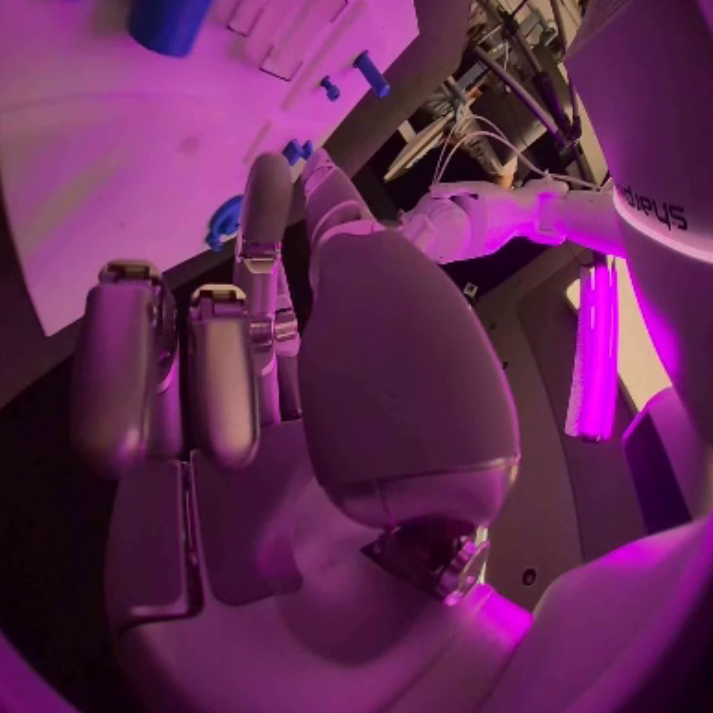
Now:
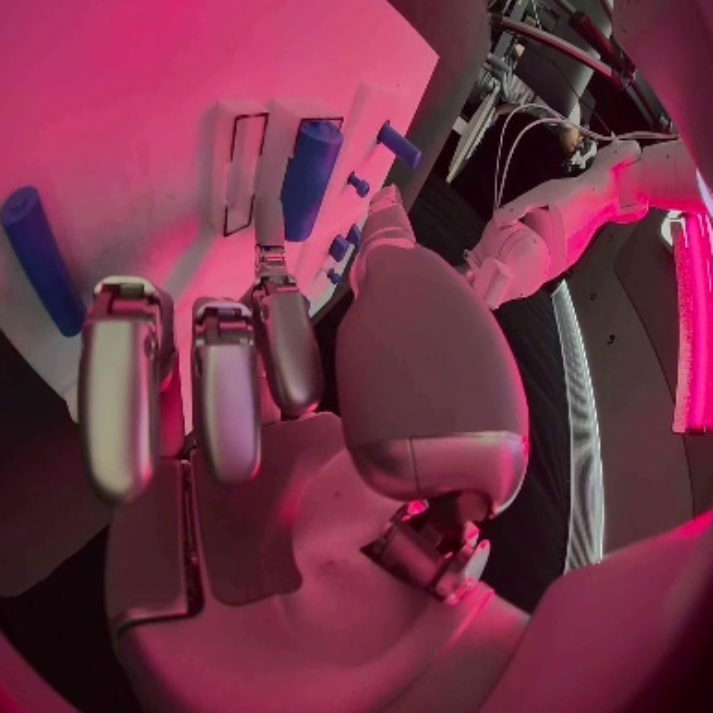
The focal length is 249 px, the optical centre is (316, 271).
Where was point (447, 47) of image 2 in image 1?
[428, 30]
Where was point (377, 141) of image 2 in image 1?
[354, 64]
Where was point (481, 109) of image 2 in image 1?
[430, 128]
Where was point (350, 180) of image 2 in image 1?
[323, 82]
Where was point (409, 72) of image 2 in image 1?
[394, 24]
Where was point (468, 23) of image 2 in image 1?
[449, 23]
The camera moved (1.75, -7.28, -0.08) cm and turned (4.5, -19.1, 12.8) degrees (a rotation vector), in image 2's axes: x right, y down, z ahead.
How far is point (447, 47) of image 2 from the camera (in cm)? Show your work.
In image 1: (428, 30)
Lens distortion: too large to triangulate
Depth ≈ 24.8 cm
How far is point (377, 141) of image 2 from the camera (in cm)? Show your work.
In image 1: (354, 64)
Lens distortion: too large to triangulate
Depth ≈ 22.5 cm
